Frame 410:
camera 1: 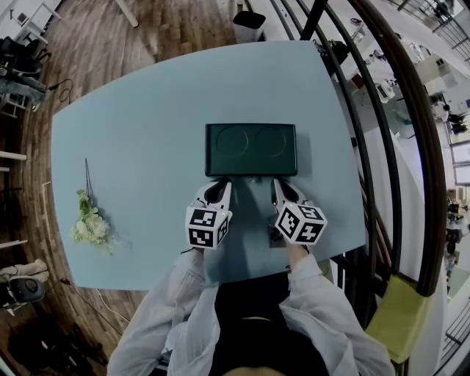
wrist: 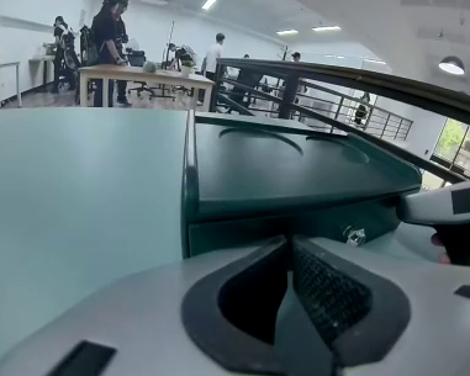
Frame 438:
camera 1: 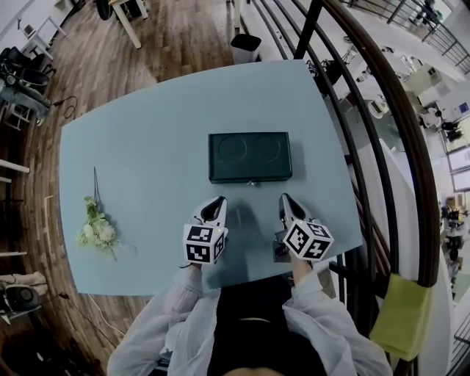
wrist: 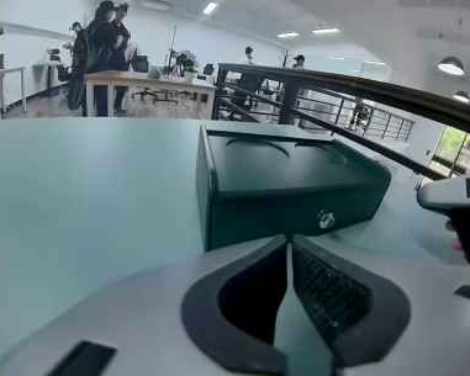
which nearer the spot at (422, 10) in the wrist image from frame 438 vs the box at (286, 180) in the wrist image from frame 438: the box at (286, 180) in the wrist image from frame 438
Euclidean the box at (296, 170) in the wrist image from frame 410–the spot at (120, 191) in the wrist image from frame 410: 17.5 centimeters
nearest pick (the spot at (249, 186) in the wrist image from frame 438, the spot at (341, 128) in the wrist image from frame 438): the spot at (249, 186) in the wrist image from frame 438
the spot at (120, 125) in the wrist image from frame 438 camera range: 42.0 centimeters
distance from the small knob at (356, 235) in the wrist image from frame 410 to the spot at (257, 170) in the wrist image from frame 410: 10.2 centimeters
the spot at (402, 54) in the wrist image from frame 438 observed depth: 240.7 centimeters
